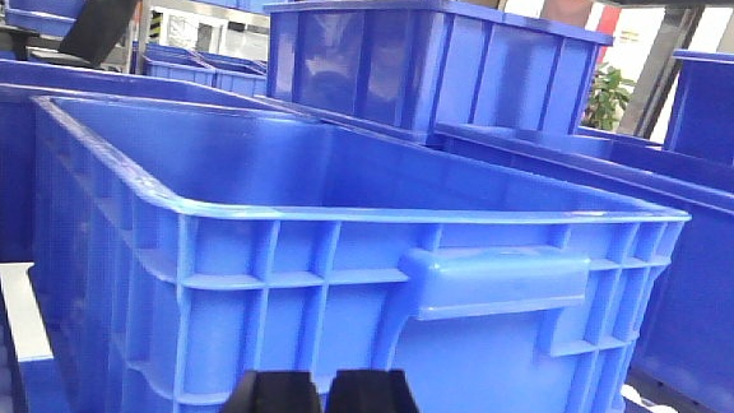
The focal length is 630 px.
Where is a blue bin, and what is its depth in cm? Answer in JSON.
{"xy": [217, 244], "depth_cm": 21.9}
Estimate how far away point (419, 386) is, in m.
0.296
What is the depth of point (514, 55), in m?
0.839
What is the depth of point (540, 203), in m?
0.456
